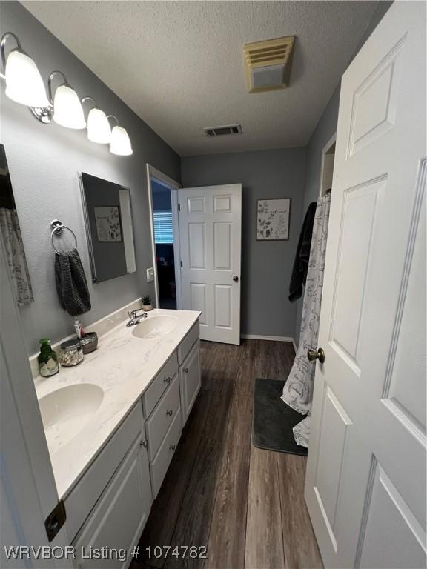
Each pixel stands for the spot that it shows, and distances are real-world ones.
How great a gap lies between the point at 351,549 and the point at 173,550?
0.80 metres

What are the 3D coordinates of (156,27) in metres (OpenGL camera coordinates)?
(-0.28, 1.25, -1.08)

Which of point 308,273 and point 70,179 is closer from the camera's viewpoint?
point 70,179

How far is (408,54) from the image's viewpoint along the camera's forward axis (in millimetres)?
520

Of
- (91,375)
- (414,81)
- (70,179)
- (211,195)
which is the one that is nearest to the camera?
(414,81)

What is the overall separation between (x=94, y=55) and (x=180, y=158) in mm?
1711

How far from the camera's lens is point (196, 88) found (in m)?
1.54

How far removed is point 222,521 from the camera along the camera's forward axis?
45.2 inches

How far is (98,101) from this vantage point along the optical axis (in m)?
1.41

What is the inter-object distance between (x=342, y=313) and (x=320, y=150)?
1737 mm

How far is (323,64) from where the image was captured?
4.38 feet

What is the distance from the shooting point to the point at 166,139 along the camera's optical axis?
7.71ft

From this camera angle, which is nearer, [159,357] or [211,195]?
[159,357]

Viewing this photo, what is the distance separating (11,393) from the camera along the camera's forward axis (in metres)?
0.35

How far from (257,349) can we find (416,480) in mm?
2441

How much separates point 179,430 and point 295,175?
2826 millimetres

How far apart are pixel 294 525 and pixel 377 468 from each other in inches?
34.0

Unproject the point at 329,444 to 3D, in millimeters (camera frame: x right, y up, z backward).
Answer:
(485, -668, -935)

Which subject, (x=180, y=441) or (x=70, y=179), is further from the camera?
(x=180, y=441)

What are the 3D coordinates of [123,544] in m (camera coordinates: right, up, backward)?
(-0.35, -1.02, -0.87)

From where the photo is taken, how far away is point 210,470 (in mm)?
1394

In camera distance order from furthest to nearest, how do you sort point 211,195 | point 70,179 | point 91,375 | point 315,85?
1. point 211,195
2. point 315,85
3. point 70,179
4. point 91,375

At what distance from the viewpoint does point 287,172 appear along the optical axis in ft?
8.77
